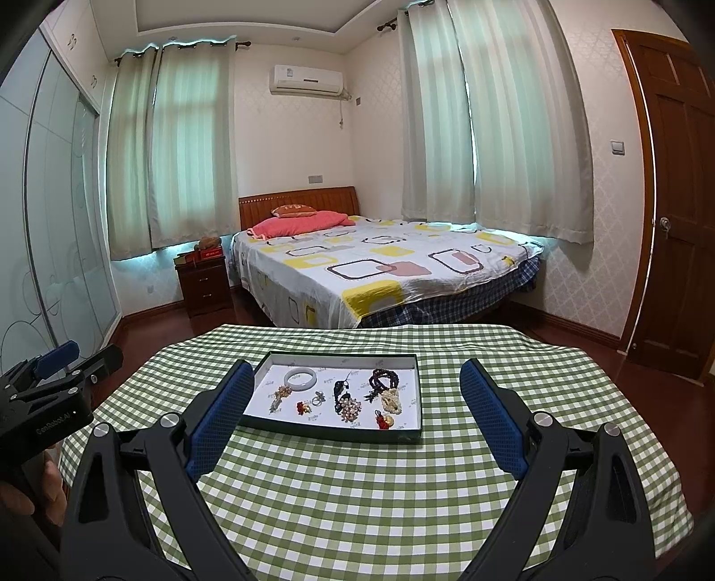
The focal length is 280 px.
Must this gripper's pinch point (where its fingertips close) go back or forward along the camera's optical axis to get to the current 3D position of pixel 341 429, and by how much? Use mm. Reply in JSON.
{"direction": "forward", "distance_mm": 247}

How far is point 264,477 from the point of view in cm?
31.6

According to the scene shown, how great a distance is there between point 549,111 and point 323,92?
243.3 centimetres

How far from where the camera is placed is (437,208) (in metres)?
2.08

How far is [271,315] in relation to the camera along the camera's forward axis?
1.56 m

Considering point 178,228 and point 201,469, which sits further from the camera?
point 178,228

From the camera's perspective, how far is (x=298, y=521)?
0.816 feet

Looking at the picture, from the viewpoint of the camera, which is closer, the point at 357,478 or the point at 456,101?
the point at 357,478

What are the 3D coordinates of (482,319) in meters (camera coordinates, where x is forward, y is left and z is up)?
(1.599, -0.779, -0.198)

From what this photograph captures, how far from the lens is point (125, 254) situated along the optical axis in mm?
1823

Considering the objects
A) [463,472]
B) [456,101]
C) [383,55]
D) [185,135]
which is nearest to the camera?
[463,472]

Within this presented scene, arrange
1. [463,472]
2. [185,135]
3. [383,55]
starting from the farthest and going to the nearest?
1. [383,55]
2. [185,135]
3. [463,472]

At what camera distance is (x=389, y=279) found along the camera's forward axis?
936mm

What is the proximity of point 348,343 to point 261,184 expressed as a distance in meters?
2.40

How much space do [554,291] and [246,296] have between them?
8.429 ft

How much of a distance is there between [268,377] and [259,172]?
252.4cm

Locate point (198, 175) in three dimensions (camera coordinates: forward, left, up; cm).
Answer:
(209.8, 148.8, 104.9)

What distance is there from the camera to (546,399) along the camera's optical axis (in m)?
0.41

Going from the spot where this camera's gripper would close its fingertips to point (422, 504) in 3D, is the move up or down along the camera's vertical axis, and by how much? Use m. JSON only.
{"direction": "down", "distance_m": 0.243}

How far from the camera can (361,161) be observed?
114.38 inches

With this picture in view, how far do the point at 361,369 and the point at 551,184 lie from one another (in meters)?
1.57

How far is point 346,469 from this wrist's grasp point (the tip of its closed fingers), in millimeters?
306

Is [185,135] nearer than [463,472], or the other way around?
[463,472]

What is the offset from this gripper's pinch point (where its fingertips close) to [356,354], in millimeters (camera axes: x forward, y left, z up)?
(446, 4, -104)

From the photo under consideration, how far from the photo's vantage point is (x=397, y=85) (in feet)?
6.95

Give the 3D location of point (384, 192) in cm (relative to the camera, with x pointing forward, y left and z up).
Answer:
(274.0, -27.0, 99.5)

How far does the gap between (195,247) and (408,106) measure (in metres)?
2.26
